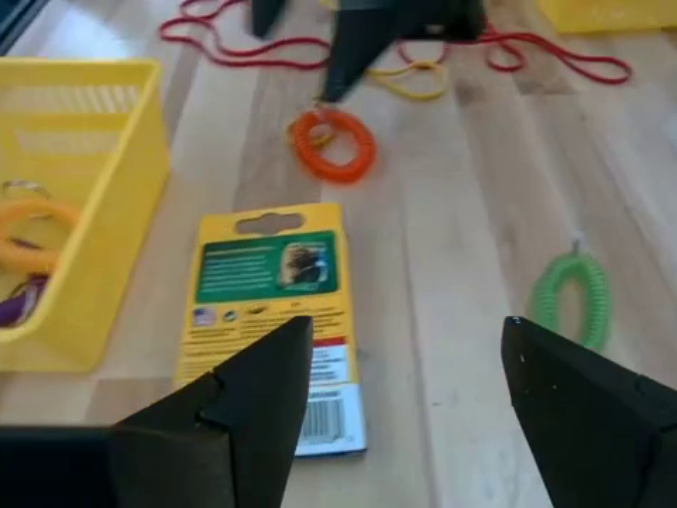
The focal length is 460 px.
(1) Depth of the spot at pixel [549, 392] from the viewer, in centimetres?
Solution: That's 8.1 cm.
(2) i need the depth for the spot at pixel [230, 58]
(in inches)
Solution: Its depth is about 13.2 in.
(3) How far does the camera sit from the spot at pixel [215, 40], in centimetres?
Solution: Its depth is about 35.0 cm.
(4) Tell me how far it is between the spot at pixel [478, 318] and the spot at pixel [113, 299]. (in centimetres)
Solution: It's about 16.0 cm.
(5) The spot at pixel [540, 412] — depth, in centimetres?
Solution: Maybe 8.4 cm.
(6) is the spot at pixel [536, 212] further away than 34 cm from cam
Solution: nope
